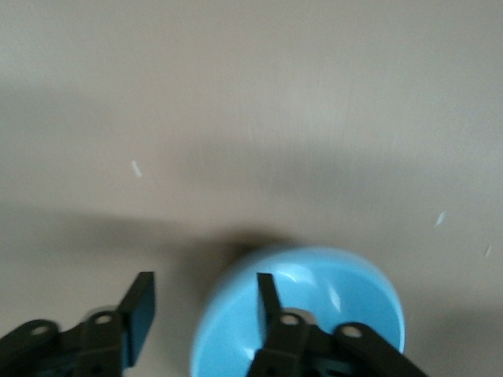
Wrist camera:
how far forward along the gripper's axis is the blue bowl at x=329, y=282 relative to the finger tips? The blue bowl at x=329, y=282 is 0.061 m ahead.
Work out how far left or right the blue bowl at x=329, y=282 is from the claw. I'd say 0.080 m to the right.
